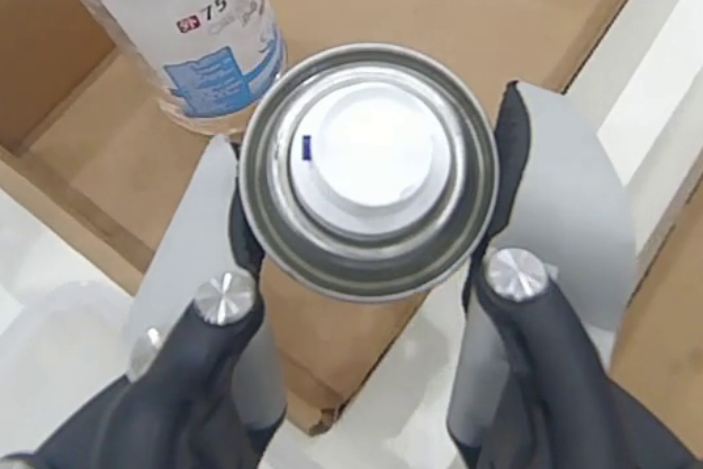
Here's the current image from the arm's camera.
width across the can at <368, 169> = 3.8 centimetres.
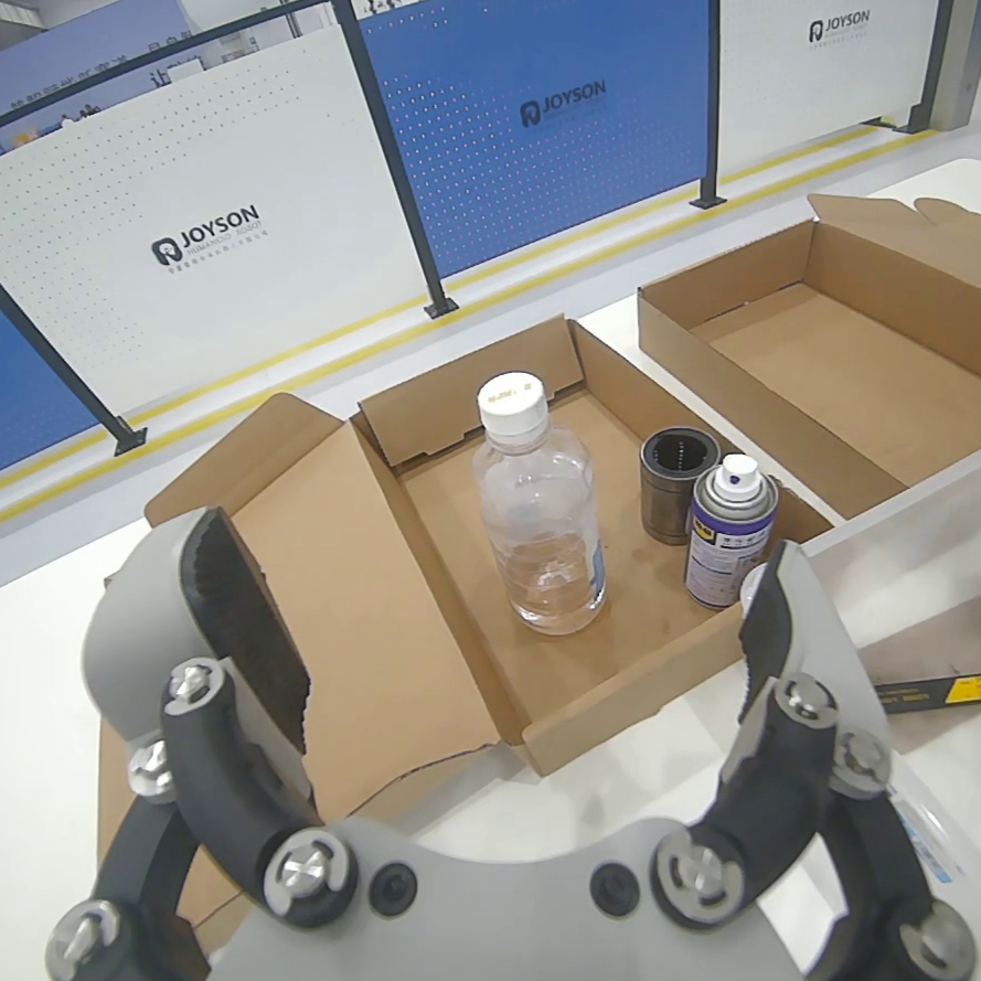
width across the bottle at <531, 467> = 5.8 centimetres.
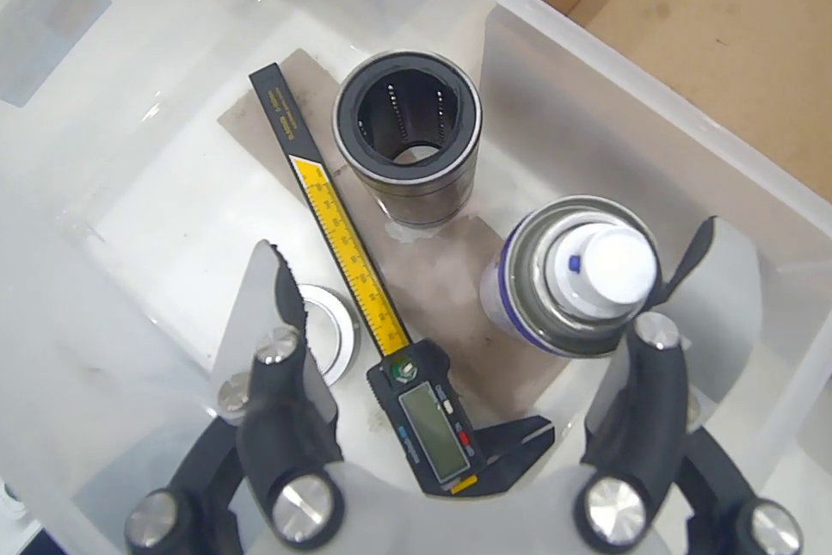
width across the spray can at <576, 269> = 3.3 centimetres.
